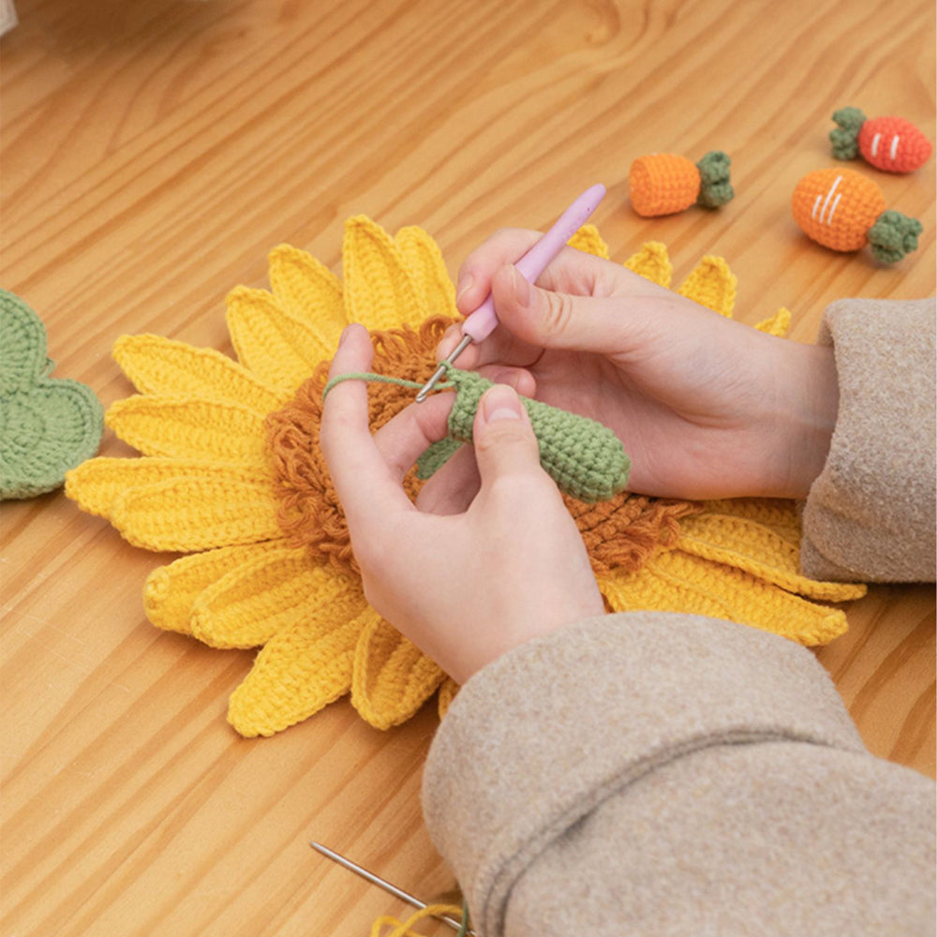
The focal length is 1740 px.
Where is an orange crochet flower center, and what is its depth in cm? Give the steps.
Location: (416, 361)
Edge pixels: (266, 424), (678, 529)
Span in pixels = √((678 - 266)² + (529 - 424)²) = 425 px
Actual span ≈ 15.8 cm
Distance from the camera = focal length × actual span / span in pixels = 1740 × 15.8 / 425 = 64.7 cm
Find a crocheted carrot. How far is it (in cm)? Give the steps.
Location: (852, 215)
Edge pixels: (795, 187), (916, 246)
Span in pixels = √((916 - 795)² + (246 - 187)²) = 135 px
Actual span ≈ 5.8 cm
Distance from the camera = focal length × actual span / span in pixels = 1740 × 5.8 / 135 = 74.8 cm
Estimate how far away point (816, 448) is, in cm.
65.7
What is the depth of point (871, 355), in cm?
62.8
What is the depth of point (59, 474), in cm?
66.3
